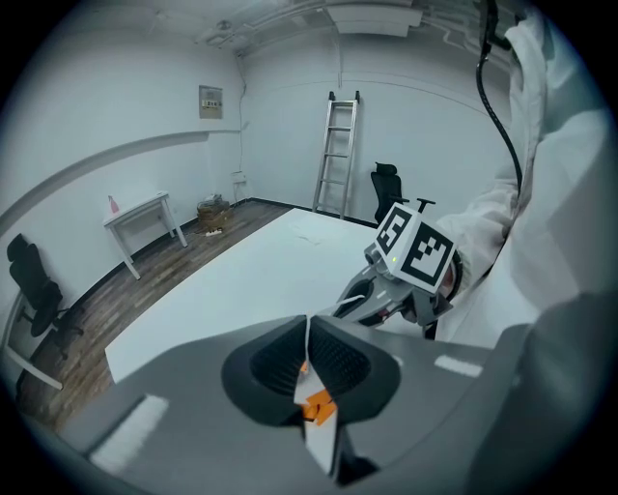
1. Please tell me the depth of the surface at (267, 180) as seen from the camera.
7.6 ft
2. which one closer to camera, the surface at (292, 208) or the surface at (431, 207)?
the surface at (431, 207)
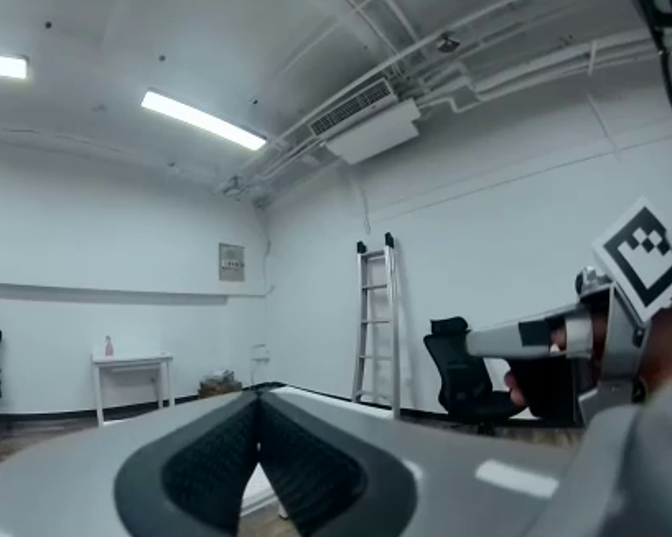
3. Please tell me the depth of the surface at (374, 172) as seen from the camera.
8.9 ft
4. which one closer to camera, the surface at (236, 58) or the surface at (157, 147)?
the surface at (236, 58)
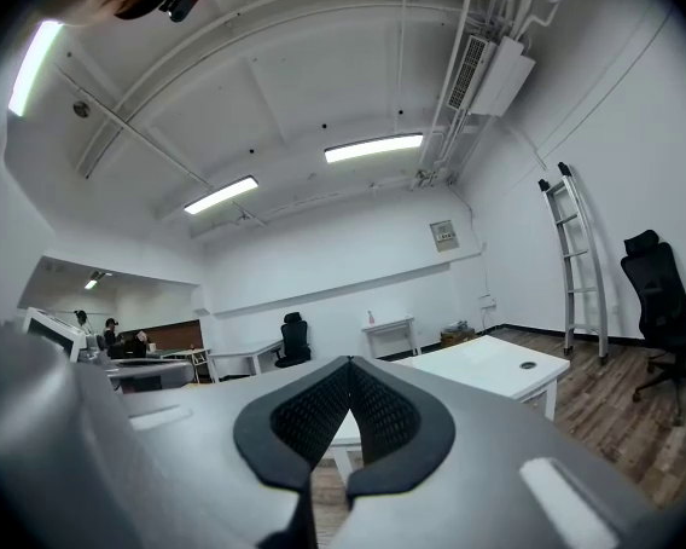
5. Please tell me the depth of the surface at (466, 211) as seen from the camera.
8.7 ft
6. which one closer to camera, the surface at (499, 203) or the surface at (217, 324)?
the surface at (499, 203)
